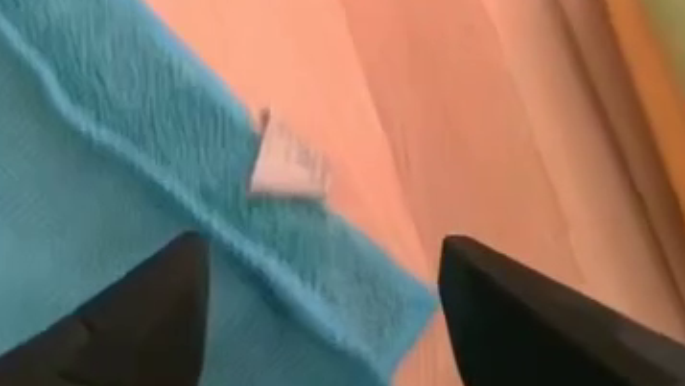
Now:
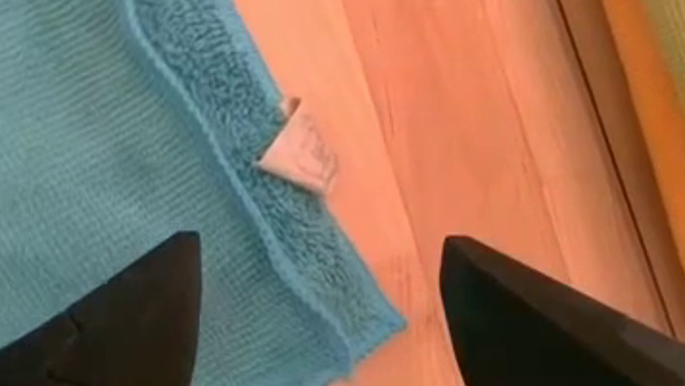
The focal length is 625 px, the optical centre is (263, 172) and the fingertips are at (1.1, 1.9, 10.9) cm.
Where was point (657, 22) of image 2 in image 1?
[678, 62]
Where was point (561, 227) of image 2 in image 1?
[590, 271]
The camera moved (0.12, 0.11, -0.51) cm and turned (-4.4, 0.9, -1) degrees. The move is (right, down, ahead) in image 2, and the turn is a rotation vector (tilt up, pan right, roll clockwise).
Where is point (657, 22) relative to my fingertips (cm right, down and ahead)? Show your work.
Same point in image 1: (678, 62)
Lens distortion: small
Without the rotation = (678, 62) rotated by (4.4, -0.9, 1) degrees = (673, 20)
Disparity in x = 673 - 657 = 16 px
Pixels from centre = 673 - 263 = 410 px
Depth = (focal length * move right - pixels from centre * move ahead) / disparity = (625 * 0.12 - 410 * (-0.51)) / 16 = (75 - (-209.1)) / 16 = 284.1 / 16 = 17.8 cm
Right of the camera ~ 11.4 cm
Down from the camera ~ -4.3 cm
From the fingertips = (right, down, depth) - fingertips = (11.4, -4.3, 17.8) - (1.1, 1.9, 10.9) = (10.3, -6.2, 6.9) cm
Between the fingers? no
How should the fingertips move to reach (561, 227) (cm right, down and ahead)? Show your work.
Same point in image 1: (590, 271)
Lens distortion: small
Without the rotation = (590, 271) rotated by (4.4, -0.9, 1) degrees = (573, 227)
Disparity in x = 573 - 561 = 12 px
Pixels from centre = 573 - 263 = 310 px
Depth = (focal length * move right - pixels from centre * move ahead) / disparity = (625 * 0.12 - 310 * (-0.51)) / 12 = (75 - (-158.1)) / 12 = 233.1 / 12 = 19.4 cm
Right of the camera = (x - centre x) * depth / focal length = (561 - 263) * 19.4 / 625 = 9.2 cm
Down from the camera = (y - centre y) * depth / focal length = (227 - 172) * 19.4 / 625 = 1.7 cm
From the fingertips = (right, down, depth) - fingertips = (9.2, 1.7, 19.4) - (1.1, 1.9, 10.9) = (8.1, -0.2, 8.5) cm
Between the fingers? no
